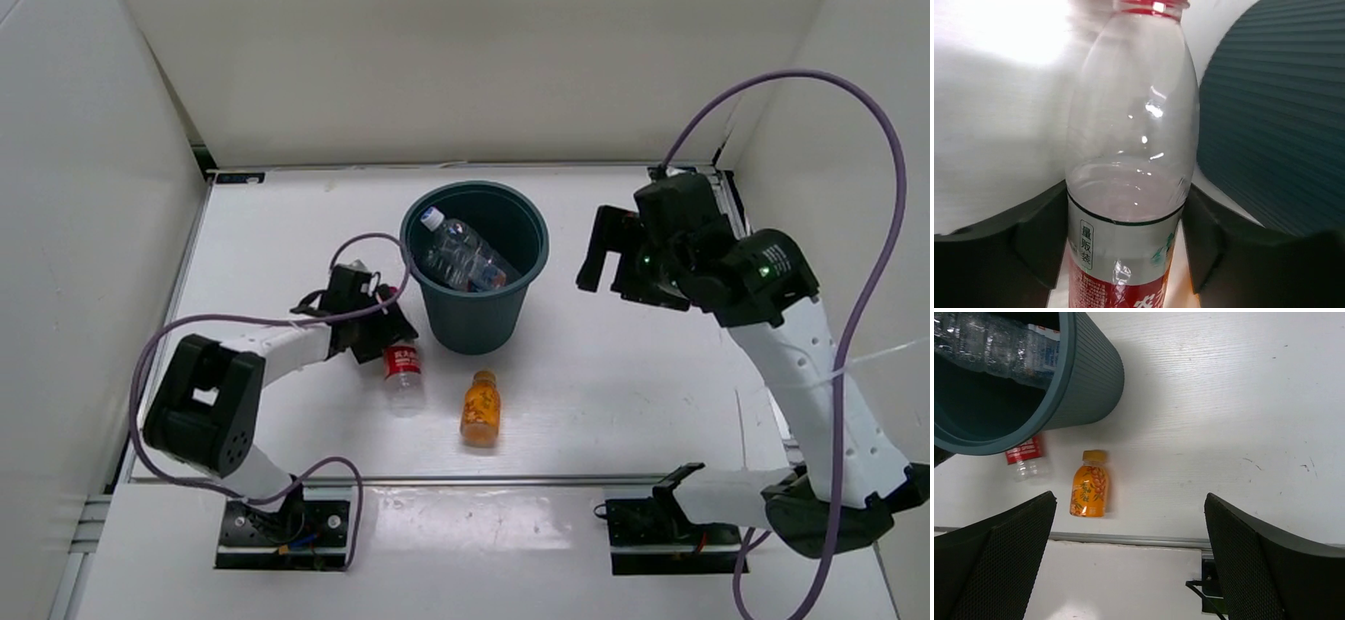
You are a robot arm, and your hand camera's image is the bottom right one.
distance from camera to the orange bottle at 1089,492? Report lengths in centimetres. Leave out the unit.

43.3

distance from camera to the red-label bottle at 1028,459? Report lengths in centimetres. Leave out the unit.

48.1

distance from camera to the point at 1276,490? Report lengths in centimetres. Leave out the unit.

41.1

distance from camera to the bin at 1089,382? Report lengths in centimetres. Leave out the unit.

28.7

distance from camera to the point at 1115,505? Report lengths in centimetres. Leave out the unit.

49.3

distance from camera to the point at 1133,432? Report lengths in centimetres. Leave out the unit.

45.7

